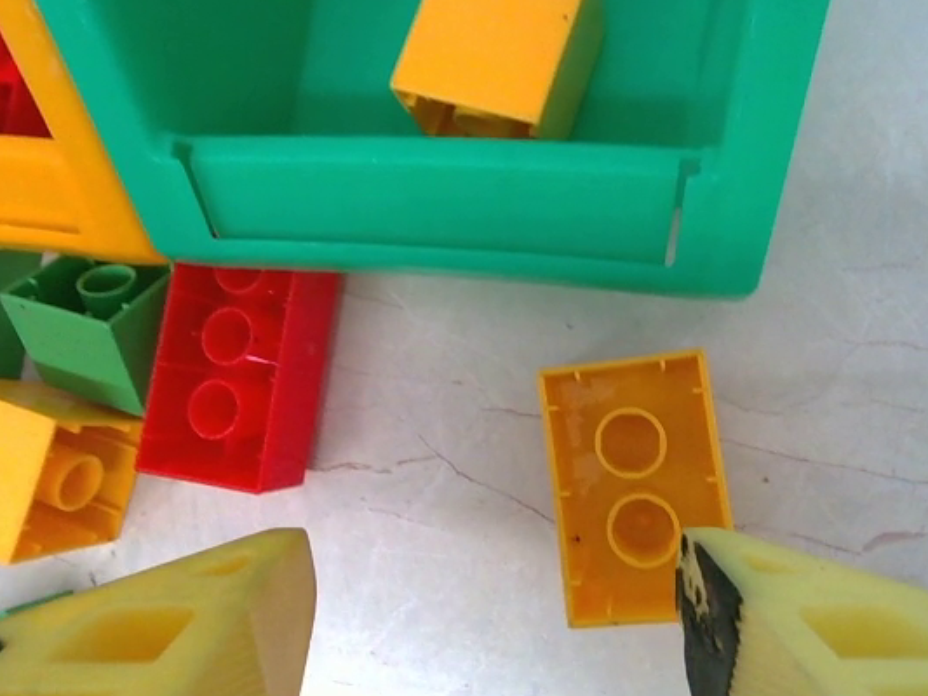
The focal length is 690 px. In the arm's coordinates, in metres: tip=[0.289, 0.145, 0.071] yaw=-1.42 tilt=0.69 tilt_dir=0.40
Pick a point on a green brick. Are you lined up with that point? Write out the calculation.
Green brick: at (82, 321)
Going straight down, the gripper lands at: (546, 522)
Error right in the picture: about -0.095 m
Error up in the picture: about 0.044 m
Picture right, in the arm's axes = (cos(yaw), sin(yaw)) = (cos(-1.42), sin(-1.42)) = (0.150, -0.989)
Picture up, in the arm's axes = (-sin(yaw), cos(yaw)) = (0.989, 0.150)
Move = error right * picture right + error up * picture up = -0.095 * (0.150, -0.989) + 0.044 * (0.989, 0.150) = (0.029, 0.101) m
Target = tip + move = (0.289, 0.145) + (0.029, 0.101) = (0.318, 0.246) m
Length of the move = sqrt(0.029^2 + 0.101^2) = 0.105 m
Lined up (within 0.02 m)? 0.105 >= 0.02, so no
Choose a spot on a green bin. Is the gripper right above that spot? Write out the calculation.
Green bin: at (457, 200)
Going straight down, the gripper lands at: (546, 522)
Error right in the picture: about -0.009 m
Error up in the picture: about 0.060 m
Picture right, in the arm's axes = (cos(yaw), sin(yaw)) = (cos(-1.42), sin(-1.42)) = (0.150, -0.989)
Picture up, in the arm's axes = (-sin(yaw), cos(yaw)) = (0.989, 0.150)
Move = error right * picture right + error up * picture up = -0.009 * (0.150, -0.989) + 0.060 * (0.989, 0.150) = (0.058, 0.018) m
Target = tip + move = (0.289, 0.145) + (0.058, 0.018) = (0.347, 0.163) m
Length of the move = sqrt(0.058^2 + 0.018^2) = 0.061 m
Lined up (within 0.02 m)? 0.061 >= 0.02, so no
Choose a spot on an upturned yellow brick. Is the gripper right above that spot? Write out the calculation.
Upturned yellow brick: at (631, 479)
Going straight down, the gripper lands at: (546, 522)
Error right in the picture: about 0.019 m
Error up in the picture: about 0.010 m
Picture right, in the arm's axes = (cos(yaw), sin(yaw)) = (cos(-1.42), sin(-1.42)) = (0.150, -0.989)
Picture up, in the arm's axes = (-sin(yaw), cos(yaw)) = (0.989, 0.150)
Move = error right * picture right + error up * picture up = 0.019 * (0.150, -0.989) + 0.010 * (0.989, 0.150) = (0.013, -0.017) m
Target = tip + move = (0.289, 0.145) + (0.013, -0.017) = (0.302, 0.128) m
Length of the move = sqrt(0.013^2 + (-0.017)^2) = 0.021 m
Lined up (within 0.02 m)? 0.021 >= 0.02, so no
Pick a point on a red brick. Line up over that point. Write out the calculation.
Red brick: at (230, 374)
Going straight down, the gripper lands at: (546, 522)
Error right in the picture: about -0.066 m
Error up in the picture: about 0.032 m
Picture right, in the arm's axes = (cos(yaw), sin(yaw)) = (cos(-1.42), sin(-1.42)) = (0.150, -0.989)
Picture up, in the arm's axes = (-sin(yaw), cos(yaw)) = (0.989, 0.150)
Move = error right * picture right + error up * picture up = -0.066 * (0.150, -0.989) + 0.032 * (0.989, 0.150) = (0.022, 0.070) m
Target = tip + move = (0.289, 0.145) + (0.022, 0.070) = (0.311, 0.215) m
Length of the move = sqrt(0.022^2 + 0.070^2) = 0.073 m
Already lined up (within 0.02 m)? 0.073 >= 0.02, so no
